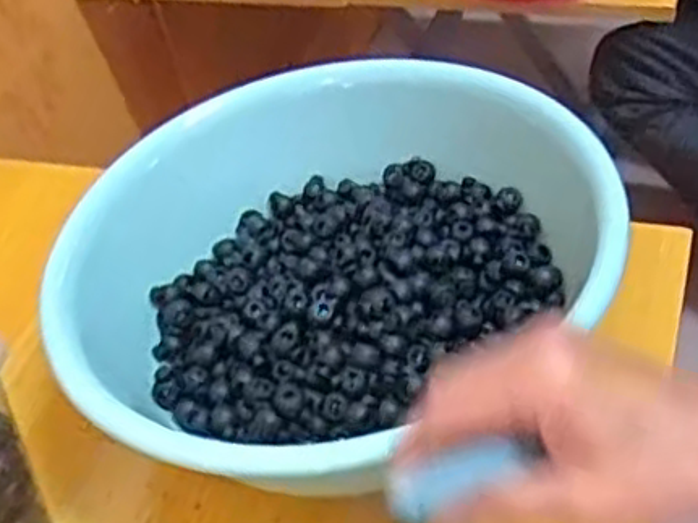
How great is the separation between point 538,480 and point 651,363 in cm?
5.8

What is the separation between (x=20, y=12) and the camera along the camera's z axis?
95.9 cm

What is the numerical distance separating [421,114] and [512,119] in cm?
6.1

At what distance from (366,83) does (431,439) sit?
32.0 cm

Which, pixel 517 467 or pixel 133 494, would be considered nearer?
pixel 517 467

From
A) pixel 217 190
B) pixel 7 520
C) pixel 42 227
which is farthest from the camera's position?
pixel 42 227

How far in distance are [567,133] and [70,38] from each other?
633 mm

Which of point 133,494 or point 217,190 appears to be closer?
point 133,494

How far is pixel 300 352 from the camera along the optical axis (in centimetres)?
54.6

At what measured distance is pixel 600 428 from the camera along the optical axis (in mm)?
320

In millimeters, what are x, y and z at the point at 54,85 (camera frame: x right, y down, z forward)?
(-292, -176, 1009)

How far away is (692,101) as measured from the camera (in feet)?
3.376

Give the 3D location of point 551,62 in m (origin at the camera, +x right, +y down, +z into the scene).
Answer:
(0.266, -0.262, 1.270)

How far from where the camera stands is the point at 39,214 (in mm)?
769

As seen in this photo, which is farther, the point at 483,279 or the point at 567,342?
the point at 483,279

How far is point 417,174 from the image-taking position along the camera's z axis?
2.120 feet

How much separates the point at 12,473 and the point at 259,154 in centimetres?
25.7

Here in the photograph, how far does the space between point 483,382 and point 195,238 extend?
1.093 feet

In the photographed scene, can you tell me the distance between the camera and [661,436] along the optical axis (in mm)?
316

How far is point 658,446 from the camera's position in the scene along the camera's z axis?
0.315 metres

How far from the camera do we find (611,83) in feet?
3.482

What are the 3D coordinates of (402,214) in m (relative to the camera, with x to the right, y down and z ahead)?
(0.033, -0.029, 0.613)

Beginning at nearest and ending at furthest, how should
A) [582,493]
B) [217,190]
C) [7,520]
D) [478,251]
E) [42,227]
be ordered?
[582,493]
[7,520]
[478,251]
[217,190]
[42,227]
